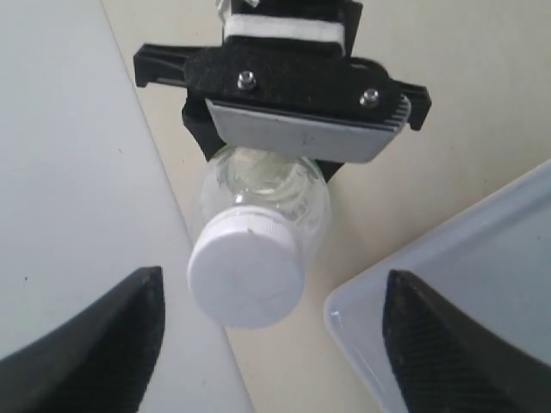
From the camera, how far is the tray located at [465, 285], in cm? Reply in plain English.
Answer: Along the camera's viewing axis, the tray located at [465, 285] is 30.0 cm out.
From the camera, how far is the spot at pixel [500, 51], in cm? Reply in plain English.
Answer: Along the camera's viewing axis, the spot at pixel [500, 51] is 26.7 cm out.
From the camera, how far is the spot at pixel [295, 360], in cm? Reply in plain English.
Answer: Along the camera's viewing axis, the spot at pixel [295, 360] is 40.0 cm out.
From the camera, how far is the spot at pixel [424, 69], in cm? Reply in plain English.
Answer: Along the camera's viewing axis, the spot at pixel [424, 69] is 29.3 cm out.
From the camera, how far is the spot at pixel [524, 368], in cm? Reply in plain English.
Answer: Along the camera's viewing axis, the spot at pixel [524, 368] is 7.2 cm out.
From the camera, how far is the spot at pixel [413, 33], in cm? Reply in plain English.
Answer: Along the camera's viewing axis, the spot at pixel [413, 33] is 29.4 cm out.
